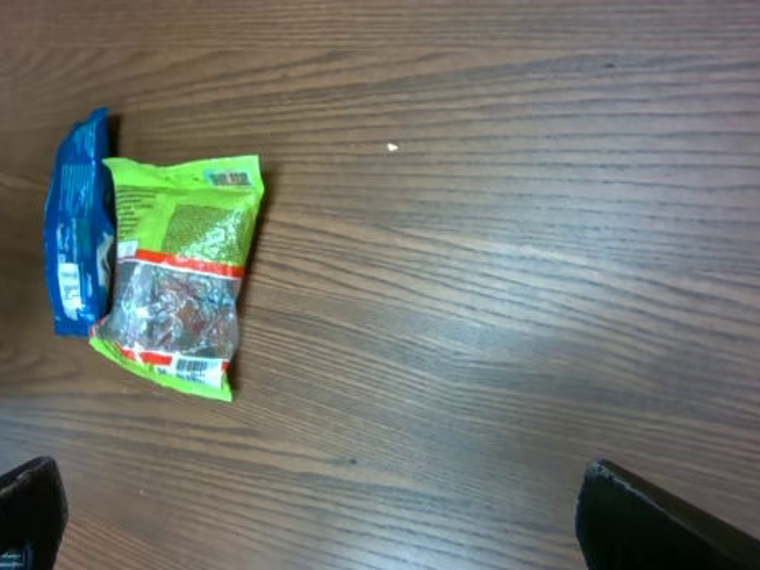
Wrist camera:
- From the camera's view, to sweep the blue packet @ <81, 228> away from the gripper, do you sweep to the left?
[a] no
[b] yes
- b
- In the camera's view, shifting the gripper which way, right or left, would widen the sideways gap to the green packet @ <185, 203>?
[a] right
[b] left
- a
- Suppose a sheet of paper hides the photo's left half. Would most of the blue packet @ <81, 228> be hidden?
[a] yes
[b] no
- a
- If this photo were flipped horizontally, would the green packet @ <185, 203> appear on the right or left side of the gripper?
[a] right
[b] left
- a
